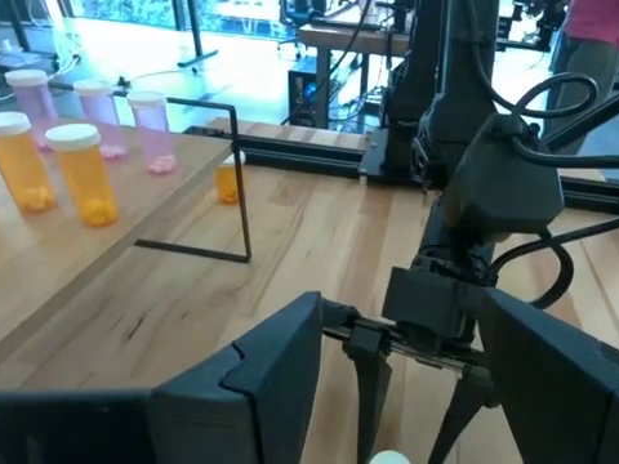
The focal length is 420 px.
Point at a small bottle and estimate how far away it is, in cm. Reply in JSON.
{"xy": [75, 139], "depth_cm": 23.7}
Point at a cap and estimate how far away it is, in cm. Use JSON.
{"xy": [9, 123], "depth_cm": 24.9}
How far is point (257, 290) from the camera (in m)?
0.444
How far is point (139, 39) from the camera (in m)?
4.184
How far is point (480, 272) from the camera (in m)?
0.304
